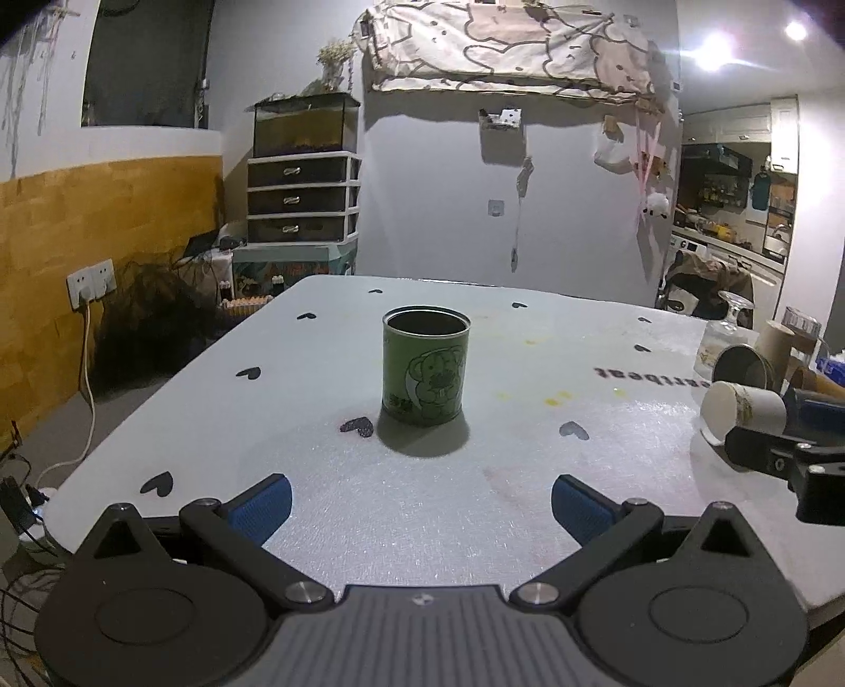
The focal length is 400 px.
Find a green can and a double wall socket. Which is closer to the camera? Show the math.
Green can: pixel (426, 340), depth ~ 29.4 cm
Double wall socket: pixel (92, 282), depth ~ 68.6 cm
Comparison: 29.4 < 68.6
Closer: green can
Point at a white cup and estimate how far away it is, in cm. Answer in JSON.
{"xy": [729, 406], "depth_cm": 29.1}
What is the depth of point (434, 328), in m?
0.345
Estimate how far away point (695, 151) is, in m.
2.164
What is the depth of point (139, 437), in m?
0.280
